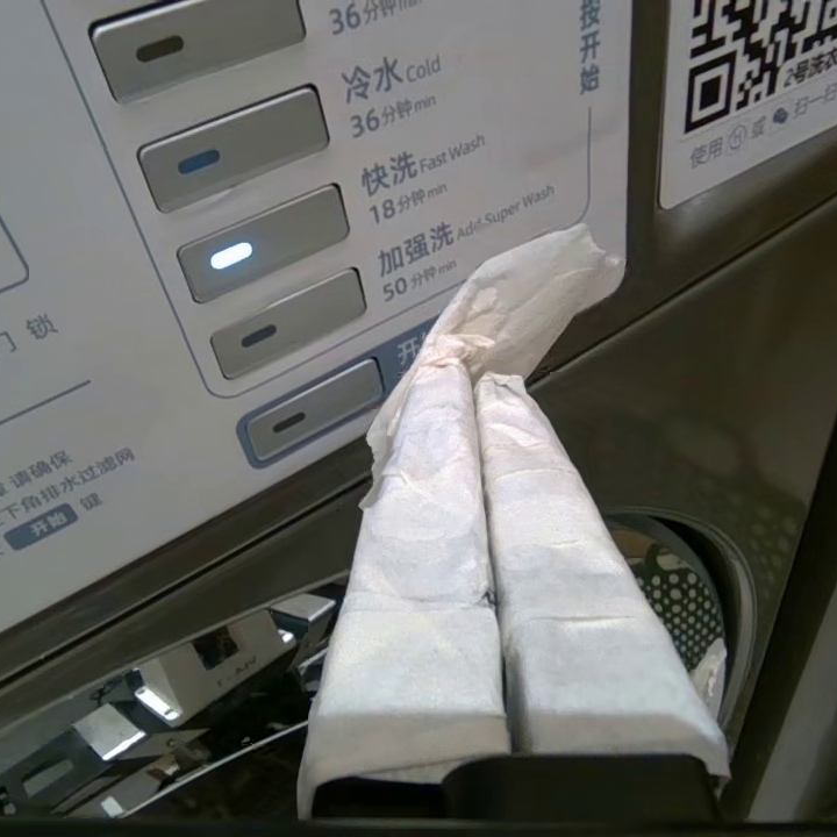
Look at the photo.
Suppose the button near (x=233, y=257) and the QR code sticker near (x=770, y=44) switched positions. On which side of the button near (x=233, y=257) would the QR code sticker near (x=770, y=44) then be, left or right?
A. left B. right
A. left
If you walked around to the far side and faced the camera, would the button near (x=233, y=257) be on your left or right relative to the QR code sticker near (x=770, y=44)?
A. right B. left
A. right
